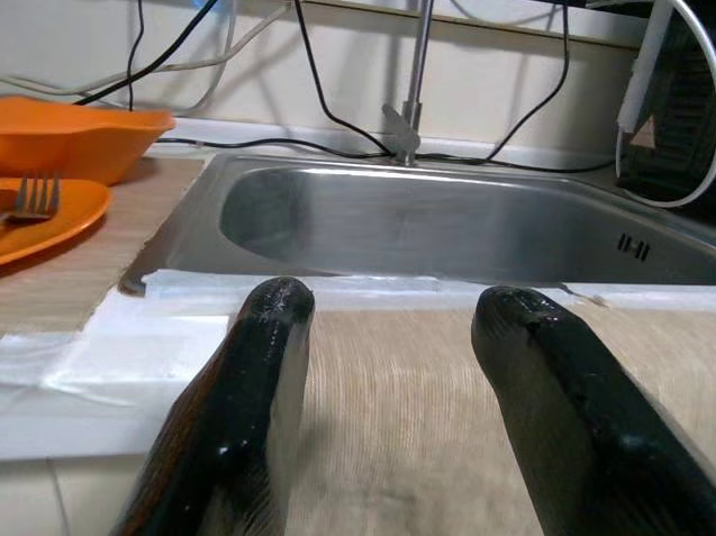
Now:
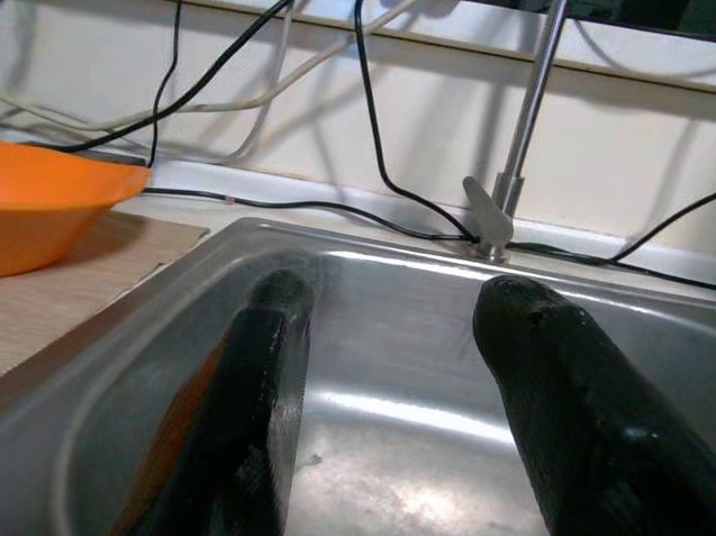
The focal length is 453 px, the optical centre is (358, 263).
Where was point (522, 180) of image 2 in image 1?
[420, 104]
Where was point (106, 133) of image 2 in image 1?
[81, 96]
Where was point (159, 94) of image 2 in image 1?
[130, 59]
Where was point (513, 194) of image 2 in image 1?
[416, 115]
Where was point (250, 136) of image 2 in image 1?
[208, 90]
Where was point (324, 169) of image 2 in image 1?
[270, 112]
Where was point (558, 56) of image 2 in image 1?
[433, 12]
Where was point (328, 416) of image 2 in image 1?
hidden
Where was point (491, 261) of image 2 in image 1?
[407, 165]
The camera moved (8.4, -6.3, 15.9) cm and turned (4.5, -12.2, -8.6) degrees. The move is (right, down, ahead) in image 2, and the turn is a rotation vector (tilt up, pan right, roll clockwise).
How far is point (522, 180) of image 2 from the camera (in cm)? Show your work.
In image 1: (420, 104)
Lens distortion: small
Without the rotation = (420, 104) rotated by (-4.5, 12.2, 8.6) degrees = (542, 154)
Shift in y = 154 - 180 = -26 px
Pixels from centre = 154 - 263 = -109 px
Depth = (focal length * move down - pixels from centre * move ahead) / shift = (453 * (-6.3) - (-109) * 15.9) / (-26) = (-2853.9 - (-1733.1)) / (-26) = -1120.8 / (-26) = 43.1 cm
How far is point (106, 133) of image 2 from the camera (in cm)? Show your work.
In image 1: (81, 96)
Lens distortion: small
Without the rotation = (81, 96) rotated by (-4.5, 12.2, 8.6) degrees = (226, 120)
Shift in x = 226 - 106 = 120 px
Pixels from centre = 226 - 358 = -132 px
Depth = (focal length * move right - pixels from centre * move ahead) / shift = (453 * 8.4 - (-132) * 15.9) / 120 = (3805.2 - (-2098.8)) / 120 = 5904 / 120 = 49.2 cm
